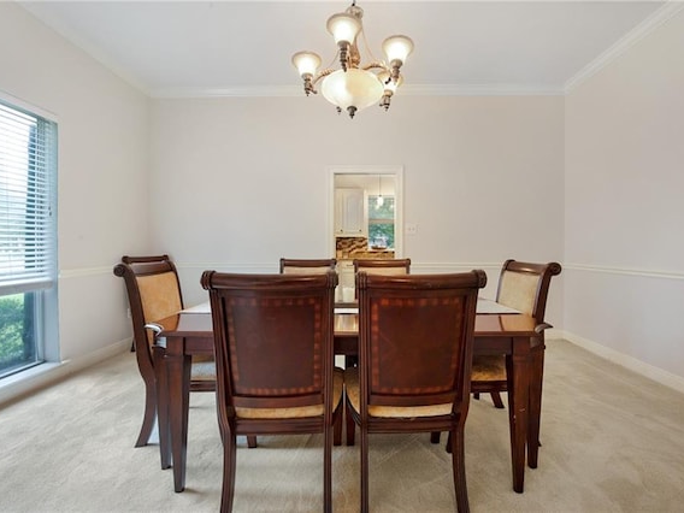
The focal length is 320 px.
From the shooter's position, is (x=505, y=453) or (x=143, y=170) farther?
(x=143, y=170)

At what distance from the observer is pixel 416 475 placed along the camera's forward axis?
58.6 inches

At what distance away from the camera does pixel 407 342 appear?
3.72 feet

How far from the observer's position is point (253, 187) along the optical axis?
3715 millimetres

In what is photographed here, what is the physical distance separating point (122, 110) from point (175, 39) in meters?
1.06

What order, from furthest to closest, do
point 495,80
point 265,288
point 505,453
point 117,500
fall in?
point 495,80 > point 505,453 > point 117,500 > point 265,288

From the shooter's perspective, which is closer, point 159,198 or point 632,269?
point 632,269

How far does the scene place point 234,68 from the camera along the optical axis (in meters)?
3.25

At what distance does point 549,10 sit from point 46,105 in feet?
12.9

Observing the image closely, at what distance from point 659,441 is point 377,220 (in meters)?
4.69

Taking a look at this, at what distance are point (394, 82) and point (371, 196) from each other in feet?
13.1

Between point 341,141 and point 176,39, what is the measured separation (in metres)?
1.74

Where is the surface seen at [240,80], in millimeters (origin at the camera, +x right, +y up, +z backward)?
(-1092, 1907, -3485)

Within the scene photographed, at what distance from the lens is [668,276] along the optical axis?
92.2 inches

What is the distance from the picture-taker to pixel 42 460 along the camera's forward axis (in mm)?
1641

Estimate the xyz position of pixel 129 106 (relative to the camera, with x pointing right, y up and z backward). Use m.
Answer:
(-2.25, 1.59, -3.46)

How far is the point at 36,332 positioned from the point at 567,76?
18.0 ft

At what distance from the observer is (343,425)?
180 cm

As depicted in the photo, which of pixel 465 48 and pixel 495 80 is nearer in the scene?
pixel 465 48

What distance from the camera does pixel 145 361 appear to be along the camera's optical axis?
1.64m

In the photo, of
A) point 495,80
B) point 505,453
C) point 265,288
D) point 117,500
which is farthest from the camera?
point 495,80

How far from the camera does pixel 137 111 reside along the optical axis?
3587mm

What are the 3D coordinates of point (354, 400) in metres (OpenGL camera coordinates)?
(0.06, -0.61, -1.36)
